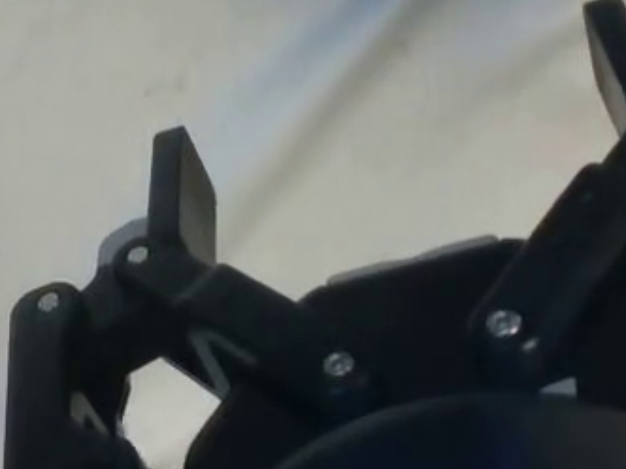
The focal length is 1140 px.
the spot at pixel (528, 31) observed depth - 62.3 cm
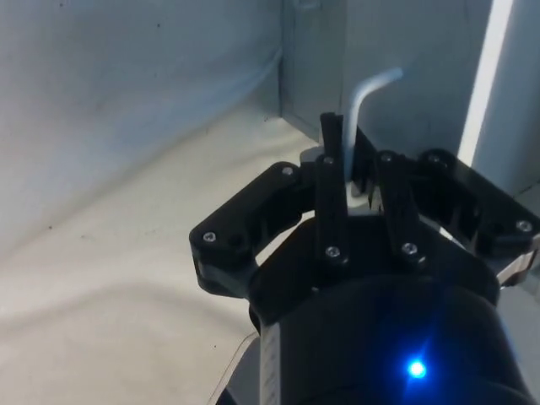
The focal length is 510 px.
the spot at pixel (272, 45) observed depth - 53.1 cm
